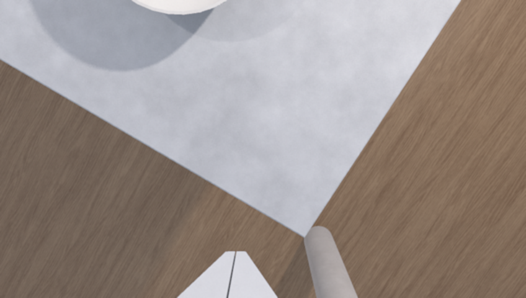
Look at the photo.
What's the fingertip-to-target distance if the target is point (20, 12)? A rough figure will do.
17 in.
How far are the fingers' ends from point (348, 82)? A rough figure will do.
13 in.
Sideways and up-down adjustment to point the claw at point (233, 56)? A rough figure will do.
Left 1 in; up 4 in.
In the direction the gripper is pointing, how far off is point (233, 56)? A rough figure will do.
13 in.
